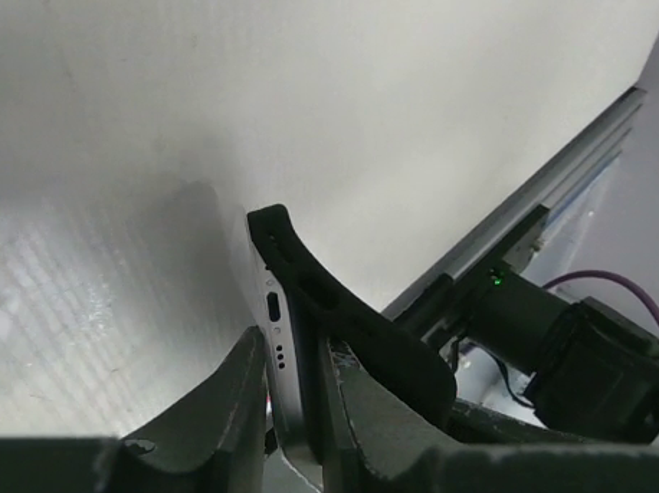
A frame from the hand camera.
What's the depth of point 445,240 in this frame? (in meters) Roughly is fine. roughly 0.32m
Distance, point 543,108 to point 292,76? (in meters) Roughly is fine. roughly 0.20m
Say which is nearer to the lens: point 292,76 or point 543,108. point 292,76
Measure point 193,252 to point 445,240, straight line. (in meters) Roughly is fine. roughly 0.18m
does point 193,252 sit closer to the lens than point 587,186 does
Return a boolean. true
Given point 161,191 and point 0,177, return the one farther from the camera. point 161,191
